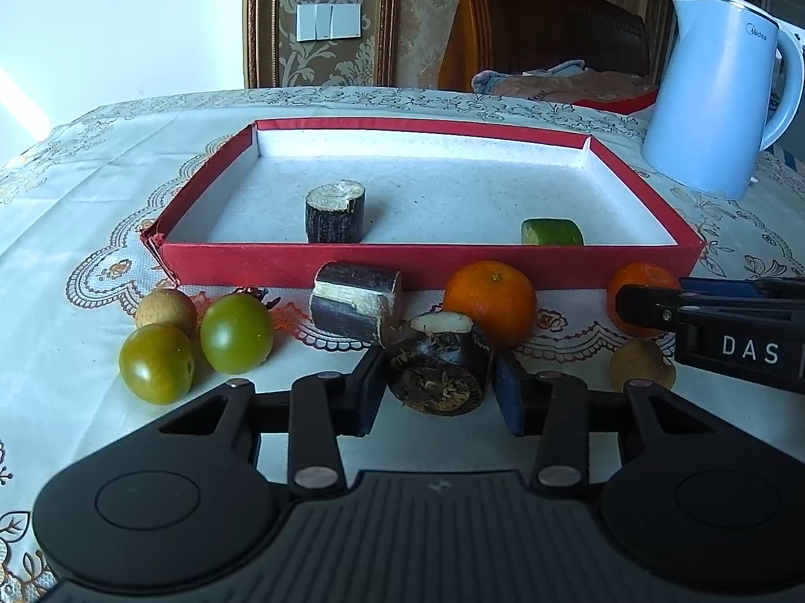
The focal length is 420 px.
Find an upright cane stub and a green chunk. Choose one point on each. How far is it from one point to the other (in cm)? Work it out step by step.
Upright cane stub: at (335, 211), depth ≈ 21.8 cm
Green chunk: at (551, 232), depth ≈ 21.8 cm
Gap across the image ≈ 11.7 cm
Depth gap = 21.8 - 21.8 = 0.0 cm
Total distance = √(gap across the image² + depth gap²) = √(11.7² + 0.0²) = 11.7 cm
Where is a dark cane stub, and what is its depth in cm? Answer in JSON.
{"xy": [441, 369], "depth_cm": 13.1}
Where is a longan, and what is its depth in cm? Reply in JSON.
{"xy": [164, 309], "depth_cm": 15.5}
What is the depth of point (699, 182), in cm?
39.6
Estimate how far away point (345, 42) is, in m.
0.908
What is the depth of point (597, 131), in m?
0.522
